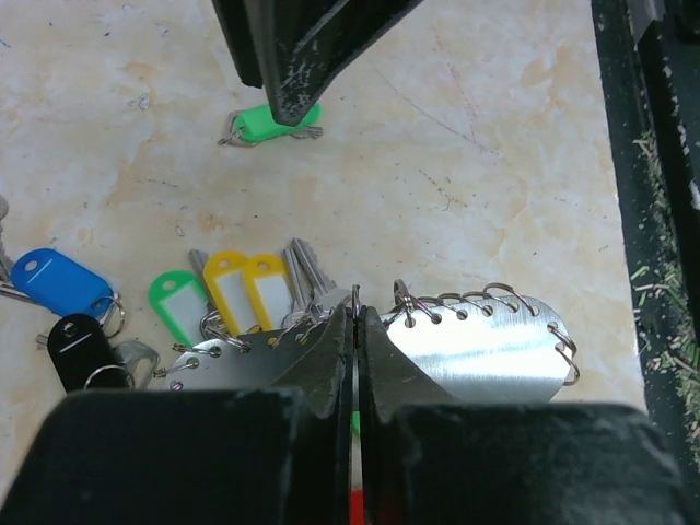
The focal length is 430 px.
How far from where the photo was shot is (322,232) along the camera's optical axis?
0.685ft

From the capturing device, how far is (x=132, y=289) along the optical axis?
0.628 ft

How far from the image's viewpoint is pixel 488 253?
210 millimetres

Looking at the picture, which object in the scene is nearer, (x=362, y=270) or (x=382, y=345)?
(x=382, y=345)

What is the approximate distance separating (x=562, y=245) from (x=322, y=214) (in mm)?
122

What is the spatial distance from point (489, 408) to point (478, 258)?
18.2cm

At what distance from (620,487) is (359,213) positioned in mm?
190

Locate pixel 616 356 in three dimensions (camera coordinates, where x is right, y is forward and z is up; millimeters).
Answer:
(118, 192, -42)

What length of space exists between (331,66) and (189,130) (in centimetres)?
10.5

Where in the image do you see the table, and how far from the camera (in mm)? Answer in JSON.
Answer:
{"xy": [492, 131], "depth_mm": 243}

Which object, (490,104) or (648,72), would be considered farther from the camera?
(648,72)

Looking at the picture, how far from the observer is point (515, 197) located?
0.225 meters

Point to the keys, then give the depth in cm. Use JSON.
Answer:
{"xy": [246, 290], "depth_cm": 19.2}

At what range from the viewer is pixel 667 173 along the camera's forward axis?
0.253 m

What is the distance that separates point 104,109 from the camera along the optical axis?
23.3 cm

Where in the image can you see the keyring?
[481, 345]

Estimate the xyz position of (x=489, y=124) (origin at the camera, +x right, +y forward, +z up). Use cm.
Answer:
(7.7, 24.5, 8.0)

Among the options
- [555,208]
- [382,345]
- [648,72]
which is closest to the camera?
[382,345]

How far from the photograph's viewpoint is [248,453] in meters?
0.031

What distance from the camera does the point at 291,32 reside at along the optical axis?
138 millimetres
